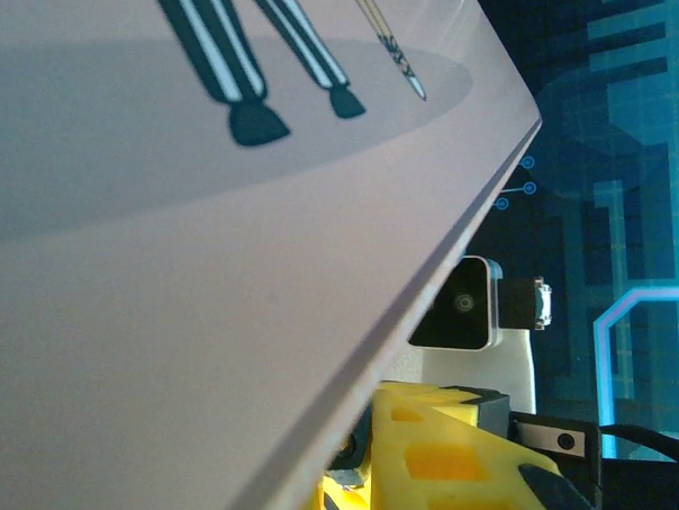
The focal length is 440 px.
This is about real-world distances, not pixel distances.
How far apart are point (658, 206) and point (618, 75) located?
181 millimetres

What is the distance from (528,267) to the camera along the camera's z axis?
0.641 metres

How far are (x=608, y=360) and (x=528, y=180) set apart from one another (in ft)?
0.901

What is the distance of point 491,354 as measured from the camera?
19.9cm

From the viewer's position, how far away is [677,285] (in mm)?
560

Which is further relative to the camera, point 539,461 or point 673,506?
point 673,506

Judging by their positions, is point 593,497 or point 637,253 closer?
point 593,497

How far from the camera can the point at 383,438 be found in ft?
0.229

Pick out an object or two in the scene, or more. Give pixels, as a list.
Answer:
- box wall (206, 266)

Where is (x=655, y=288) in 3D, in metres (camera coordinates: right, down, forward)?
(0.418, 0.045, 0.571)

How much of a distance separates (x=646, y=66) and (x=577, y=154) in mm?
132

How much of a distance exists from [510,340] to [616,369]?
51.5 cm

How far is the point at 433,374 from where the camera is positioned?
21.1 centimetres

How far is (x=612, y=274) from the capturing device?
59.2 centimetres

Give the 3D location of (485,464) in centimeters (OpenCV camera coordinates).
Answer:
(2.1, 3.1, 6.3)

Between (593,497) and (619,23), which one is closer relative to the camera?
(593,497)

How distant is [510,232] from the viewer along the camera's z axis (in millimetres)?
649

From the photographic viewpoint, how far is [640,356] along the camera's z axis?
58.3cm
